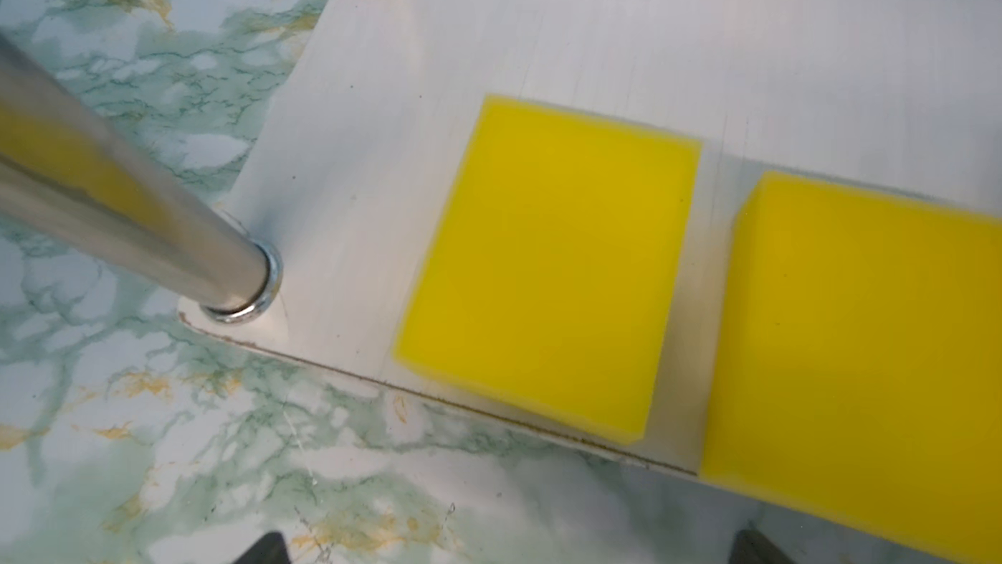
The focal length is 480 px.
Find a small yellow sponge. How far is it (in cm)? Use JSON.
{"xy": [879, 400], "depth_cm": 11.8}
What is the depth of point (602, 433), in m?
0.123
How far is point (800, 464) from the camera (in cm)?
11.5
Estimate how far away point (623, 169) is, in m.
0.143
